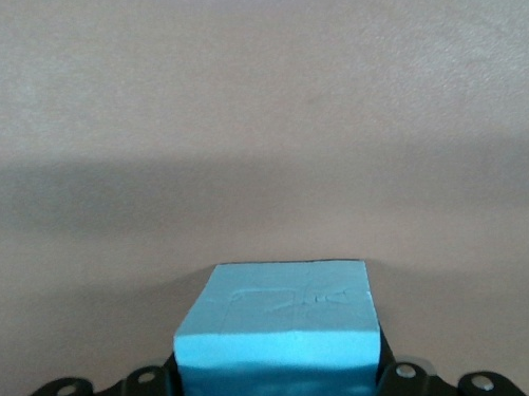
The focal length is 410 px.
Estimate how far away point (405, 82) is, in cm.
16.5
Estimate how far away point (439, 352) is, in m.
0.182
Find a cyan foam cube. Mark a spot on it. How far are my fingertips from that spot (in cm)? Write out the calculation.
Where the fingertips would meet: pixel (287, 330), depth ≈ 16.4 cm
Cyan foam cube: pixel (278, 338), depth ≈ 12.0 cm
Forward = object depth − fingertip depth = 12.0 − 16.4 = -4.4 cm
Right of the fingertips ≈ 0.0 cm
Down from the fingertips ≈ -1.3 cm
Total distance = √(forward² + right² + down²) = √((-4.4)² + 0.0² + (-1.3)²) = 4.6 cm
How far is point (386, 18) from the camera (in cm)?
16.2
